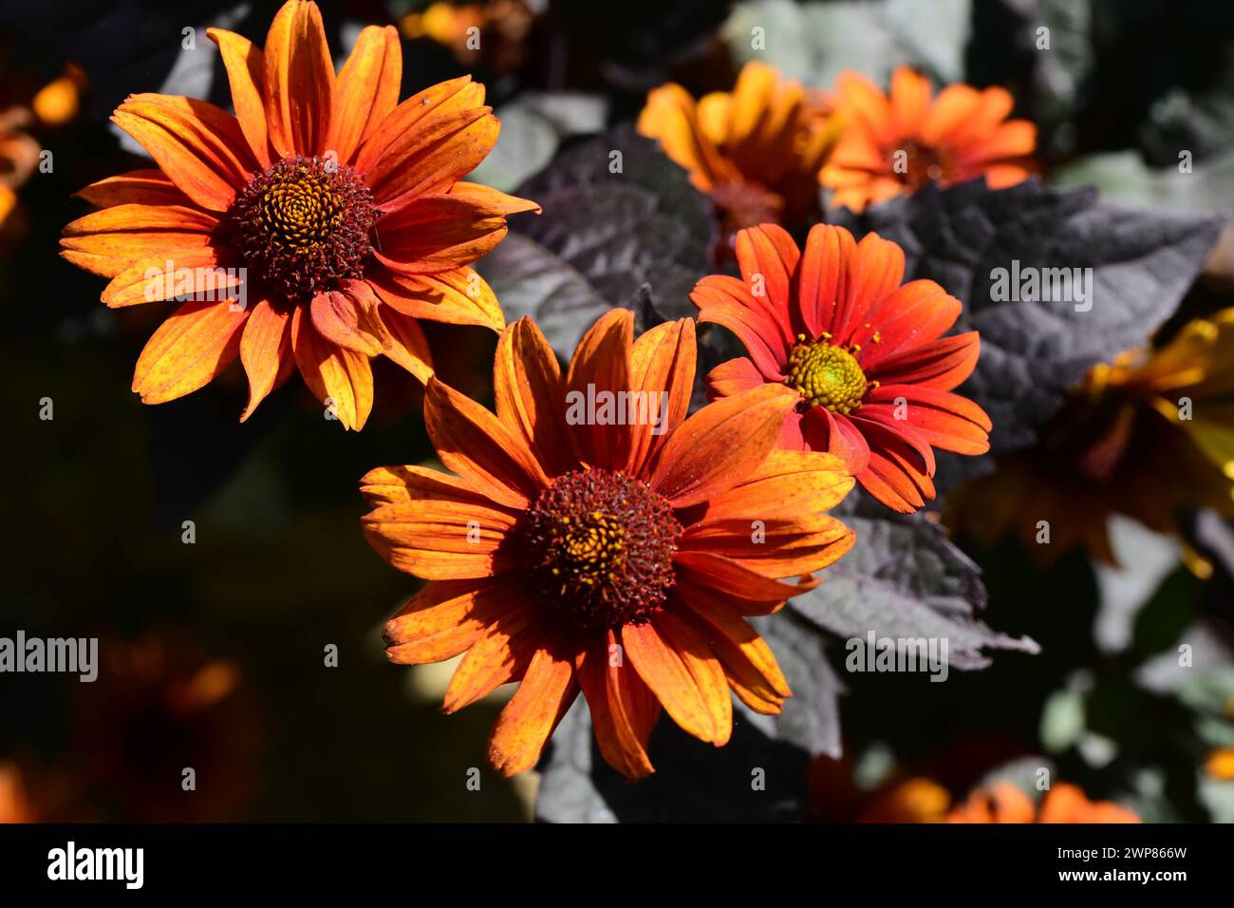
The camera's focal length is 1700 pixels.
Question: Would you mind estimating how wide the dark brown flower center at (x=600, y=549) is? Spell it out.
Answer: Two centimetres

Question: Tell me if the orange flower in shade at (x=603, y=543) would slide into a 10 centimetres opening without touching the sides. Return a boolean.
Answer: True

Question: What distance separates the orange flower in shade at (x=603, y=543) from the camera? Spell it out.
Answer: Twenty-two centimetres

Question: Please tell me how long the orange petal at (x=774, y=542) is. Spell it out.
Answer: Two centimetres

